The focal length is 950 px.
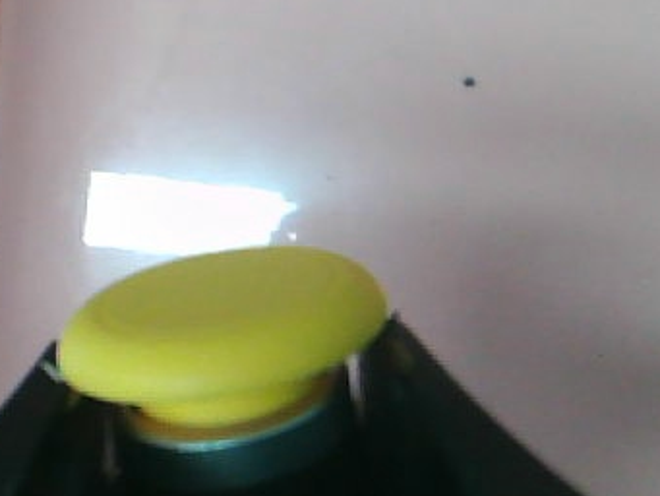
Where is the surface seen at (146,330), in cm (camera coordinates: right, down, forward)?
(-2.0, 0.9, 10.4)

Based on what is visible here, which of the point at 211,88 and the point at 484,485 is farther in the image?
the point at 211,88

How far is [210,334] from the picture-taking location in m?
0.103

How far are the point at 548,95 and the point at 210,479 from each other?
16.8 cm

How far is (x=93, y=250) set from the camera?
9.90 inches

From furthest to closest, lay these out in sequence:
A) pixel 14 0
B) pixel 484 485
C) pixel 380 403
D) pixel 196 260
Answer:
pixel 14 0
pixel 196 260
pixel 380 403
pixel 484 485

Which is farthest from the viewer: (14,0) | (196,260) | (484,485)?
(14,0)

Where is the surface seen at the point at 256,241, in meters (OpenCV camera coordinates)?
(-0.019, -0.002, 0.251)

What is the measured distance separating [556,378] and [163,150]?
0.115 m

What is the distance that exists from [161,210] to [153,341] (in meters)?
0.153

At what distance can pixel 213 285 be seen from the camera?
116 millimetres

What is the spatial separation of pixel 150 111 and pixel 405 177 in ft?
0.227

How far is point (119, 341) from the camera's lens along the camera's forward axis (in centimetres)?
10.2

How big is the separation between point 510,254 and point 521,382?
0.105 ft

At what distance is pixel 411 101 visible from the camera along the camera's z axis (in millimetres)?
247

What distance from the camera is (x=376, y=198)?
0.819ft

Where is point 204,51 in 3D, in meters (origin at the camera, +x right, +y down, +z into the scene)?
(-0.033, -0.052, 0.247)

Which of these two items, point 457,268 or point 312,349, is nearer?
point 312,349

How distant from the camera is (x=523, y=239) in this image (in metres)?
0.250

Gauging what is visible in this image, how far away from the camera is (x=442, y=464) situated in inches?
3.41

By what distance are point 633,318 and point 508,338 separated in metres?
0.030

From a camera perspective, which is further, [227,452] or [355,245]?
[355,245]

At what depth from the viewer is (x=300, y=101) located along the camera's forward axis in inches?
9.75
